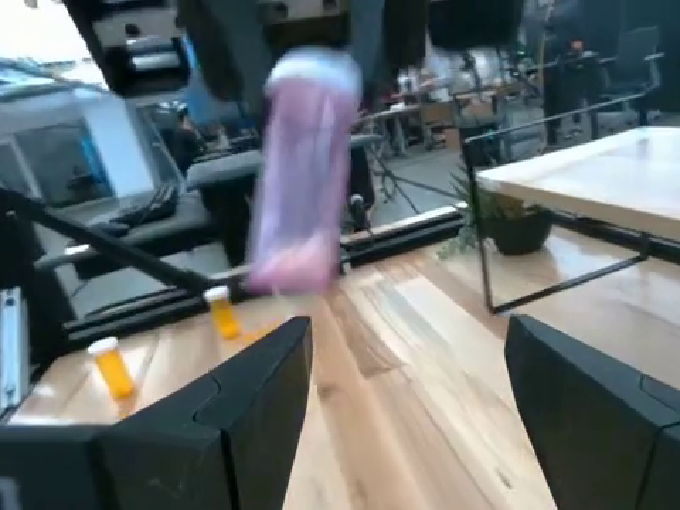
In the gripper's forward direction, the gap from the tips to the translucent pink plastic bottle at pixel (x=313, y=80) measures 4cm.
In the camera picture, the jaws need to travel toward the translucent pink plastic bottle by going up.
